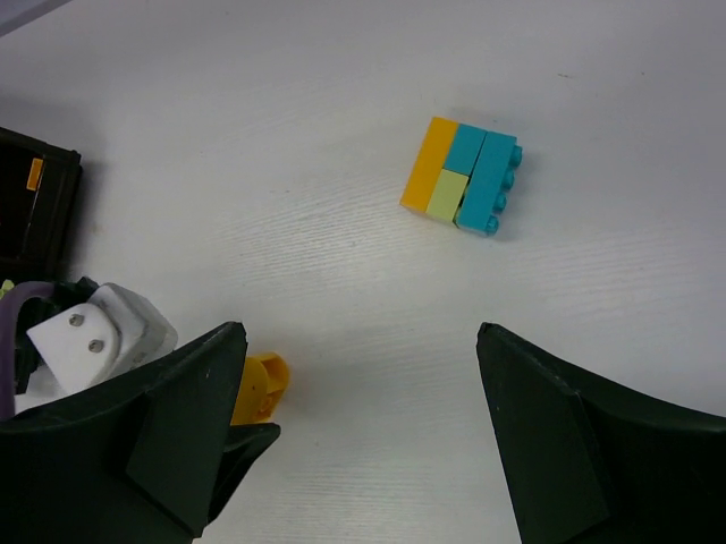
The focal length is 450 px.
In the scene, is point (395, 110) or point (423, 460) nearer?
point (423, 460)

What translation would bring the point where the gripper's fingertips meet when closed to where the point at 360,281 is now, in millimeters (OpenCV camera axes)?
(1, -12, 191)

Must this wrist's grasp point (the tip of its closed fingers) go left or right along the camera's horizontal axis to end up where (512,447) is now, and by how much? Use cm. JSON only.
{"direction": "right", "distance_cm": 3.9}

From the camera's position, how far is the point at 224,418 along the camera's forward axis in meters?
0.13

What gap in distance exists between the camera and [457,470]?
305 mm

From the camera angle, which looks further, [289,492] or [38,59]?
[38,59]

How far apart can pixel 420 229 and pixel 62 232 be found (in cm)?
36.0

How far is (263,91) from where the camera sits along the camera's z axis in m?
0.38

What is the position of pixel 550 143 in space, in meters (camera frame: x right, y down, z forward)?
(0.129, -0.085, 0.299)

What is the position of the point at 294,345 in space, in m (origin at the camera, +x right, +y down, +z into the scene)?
(-0.051, 0.059, 0.355)

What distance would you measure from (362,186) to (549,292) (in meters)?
0.15

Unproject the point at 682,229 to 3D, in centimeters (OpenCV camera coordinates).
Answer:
(19.7, -2.5, 26.9)

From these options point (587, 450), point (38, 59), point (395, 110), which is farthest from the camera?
point (38, 59)

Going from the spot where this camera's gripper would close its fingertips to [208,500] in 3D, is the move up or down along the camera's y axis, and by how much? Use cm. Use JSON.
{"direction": "down", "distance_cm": 4.0}

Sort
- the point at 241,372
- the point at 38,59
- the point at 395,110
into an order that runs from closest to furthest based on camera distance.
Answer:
1. the point at 241,372
2. the point at 395,110
3. the point at 38,59

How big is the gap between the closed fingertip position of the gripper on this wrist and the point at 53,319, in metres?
0.14

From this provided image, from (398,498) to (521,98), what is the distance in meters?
0.29

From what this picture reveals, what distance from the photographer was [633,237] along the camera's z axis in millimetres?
278

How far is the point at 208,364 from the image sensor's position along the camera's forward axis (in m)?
0.12

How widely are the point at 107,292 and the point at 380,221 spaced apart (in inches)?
7.70

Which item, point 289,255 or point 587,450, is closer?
point 587,450

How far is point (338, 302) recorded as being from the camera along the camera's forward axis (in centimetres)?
34.5

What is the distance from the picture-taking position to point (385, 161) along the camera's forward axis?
1.114 ft

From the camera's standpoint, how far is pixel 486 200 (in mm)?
281

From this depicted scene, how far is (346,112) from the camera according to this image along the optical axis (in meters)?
0.35

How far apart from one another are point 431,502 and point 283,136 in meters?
0.30

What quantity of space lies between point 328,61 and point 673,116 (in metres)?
0.25
